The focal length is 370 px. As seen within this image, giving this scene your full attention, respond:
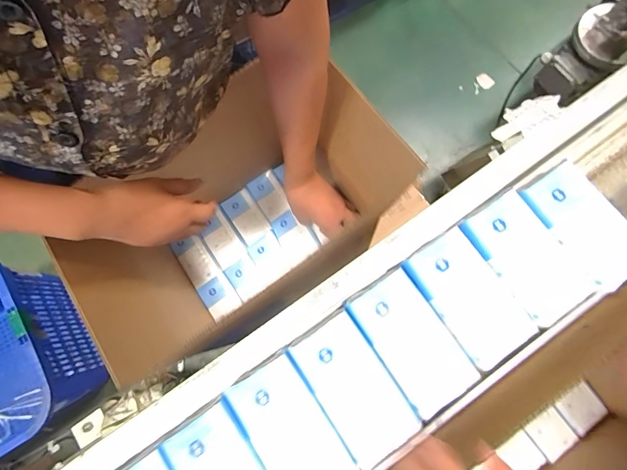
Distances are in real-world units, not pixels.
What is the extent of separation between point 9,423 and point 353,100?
1550 millimetres

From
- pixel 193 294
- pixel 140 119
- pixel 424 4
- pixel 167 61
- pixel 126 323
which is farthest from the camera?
pixel 424 4

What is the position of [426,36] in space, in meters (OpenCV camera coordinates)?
(0.467, -0.824, 1.493)

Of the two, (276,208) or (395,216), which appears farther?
(395,216)

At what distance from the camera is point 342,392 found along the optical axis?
34.8cm

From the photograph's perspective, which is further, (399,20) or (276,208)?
(399,20)

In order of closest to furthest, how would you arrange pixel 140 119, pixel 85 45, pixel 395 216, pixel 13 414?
pixel 85 45
pixel 140 119
pixel 395 216
pixel 13 414

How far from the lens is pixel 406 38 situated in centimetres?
150.6

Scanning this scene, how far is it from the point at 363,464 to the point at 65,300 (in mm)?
1221

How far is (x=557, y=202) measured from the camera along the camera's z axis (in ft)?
1.231

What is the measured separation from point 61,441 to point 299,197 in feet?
4.327

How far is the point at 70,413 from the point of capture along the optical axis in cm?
124.4

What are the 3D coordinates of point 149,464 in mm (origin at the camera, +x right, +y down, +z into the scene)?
(-144, 199, 333)

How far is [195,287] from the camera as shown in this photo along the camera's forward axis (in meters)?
0.718

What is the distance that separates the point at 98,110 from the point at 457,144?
4.565ft

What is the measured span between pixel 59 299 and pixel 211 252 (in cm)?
78.4

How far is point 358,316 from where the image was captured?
0.355 metres

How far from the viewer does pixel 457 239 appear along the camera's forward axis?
1.207 feet

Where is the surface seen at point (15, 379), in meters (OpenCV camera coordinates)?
(-1.005, 0.482, 1.254)

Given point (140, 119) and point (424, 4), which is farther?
point (424, 4)

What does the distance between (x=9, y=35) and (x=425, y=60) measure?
1574mm

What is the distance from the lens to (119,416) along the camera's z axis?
1047mm

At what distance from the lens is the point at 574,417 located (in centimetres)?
64.7
